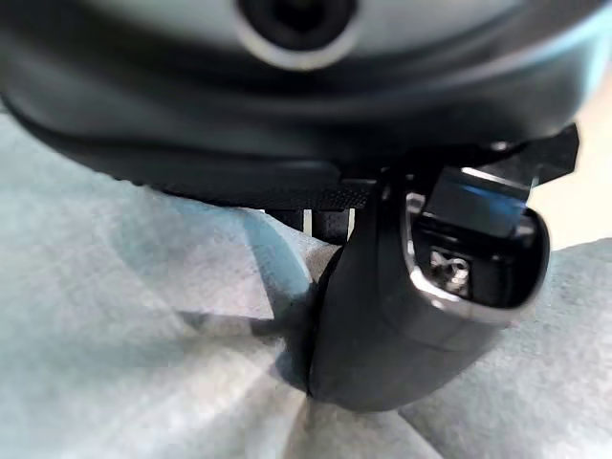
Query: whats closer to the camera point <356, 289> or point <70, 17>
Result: point <70, 17>
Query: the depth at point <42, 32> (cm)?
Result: 3.9
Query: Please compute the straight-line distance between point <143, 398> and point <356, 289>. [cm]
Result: 6.3
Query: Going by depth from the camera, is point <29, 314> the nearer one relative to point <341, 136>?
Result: no
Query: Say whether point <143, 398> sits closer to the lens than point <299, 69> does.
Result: no
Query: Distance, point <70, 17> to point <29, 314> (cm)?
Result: 7.6
